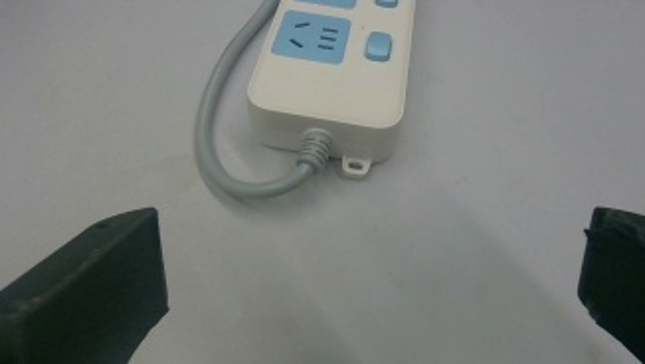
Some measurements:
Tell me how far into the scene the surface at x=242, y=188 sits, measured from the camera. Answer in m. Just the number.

0.185

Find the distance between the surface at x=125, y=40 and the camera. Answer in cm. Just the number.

24.8

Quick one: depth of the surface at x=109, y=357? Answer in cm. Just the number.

7.2

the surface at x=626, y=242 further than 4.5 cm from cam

yep

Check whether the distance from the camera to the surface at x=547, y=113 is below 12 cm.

nope

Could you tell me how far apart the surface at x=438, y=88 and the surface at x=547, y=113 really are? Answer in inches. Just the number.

2.3

